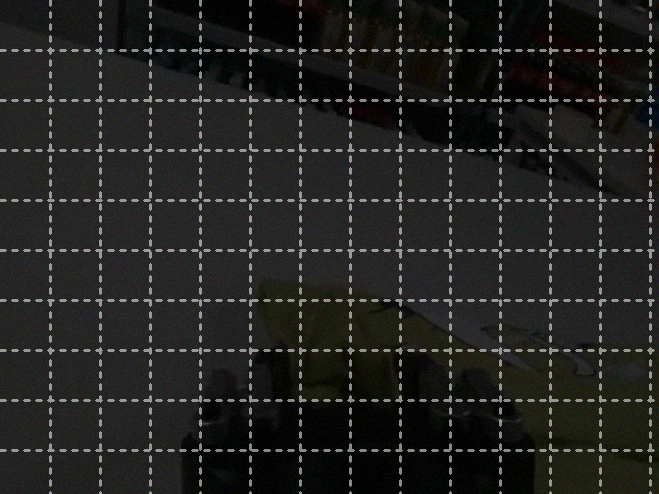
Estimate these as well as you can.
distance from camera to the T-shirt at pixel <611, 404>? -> Roughly 25.6 cm.
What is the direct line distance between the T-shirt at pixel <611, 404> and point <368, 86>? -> 130.6 cm
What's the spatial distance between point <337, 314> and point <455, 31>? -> Around 124.0 cm.
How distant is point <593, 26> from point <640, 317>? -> Estimated: 153.0 cm.
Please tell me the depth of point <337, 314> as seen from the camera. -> Somewhere near 25.1 cm.
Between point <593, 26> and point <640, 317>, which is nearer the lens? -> Point <640, 317> is nearer the lens.
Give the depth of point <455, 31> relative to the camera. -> Looks like 125.4 cm.
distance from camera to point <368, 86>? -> Its depth is about 141.5 cm.
